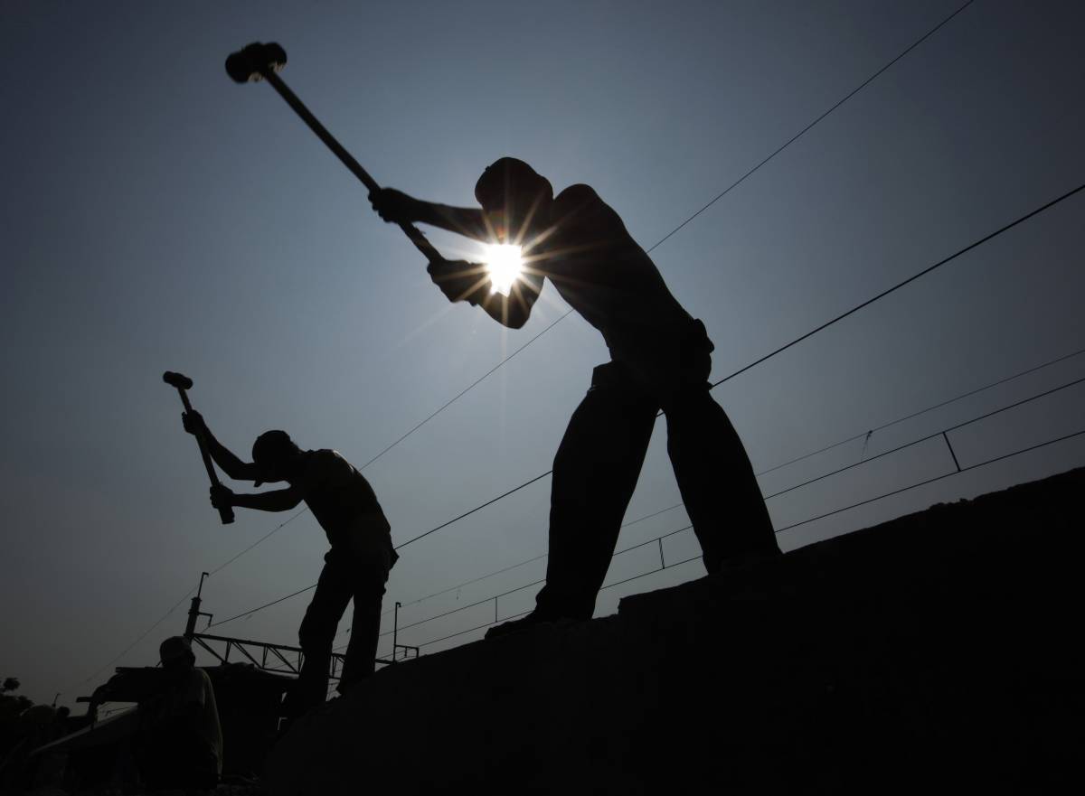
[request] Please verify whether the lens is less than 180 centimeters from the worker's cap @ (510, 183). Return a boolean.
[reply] False
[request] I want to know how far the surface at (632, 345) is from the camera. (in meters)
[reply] Approx. 2.312 meters.
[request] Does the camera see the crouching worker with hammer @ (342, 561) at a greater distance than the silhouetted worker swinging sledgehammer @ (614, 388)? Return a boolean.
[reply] True
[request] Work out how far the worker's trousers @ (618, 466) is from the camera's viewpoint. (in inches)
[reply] Approx. 92.0 inches.
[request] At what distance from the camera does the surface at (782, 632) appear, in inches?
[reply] Approx. 57.4 inches.
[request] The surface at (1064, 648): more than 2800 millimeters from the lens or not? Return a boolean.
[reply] False
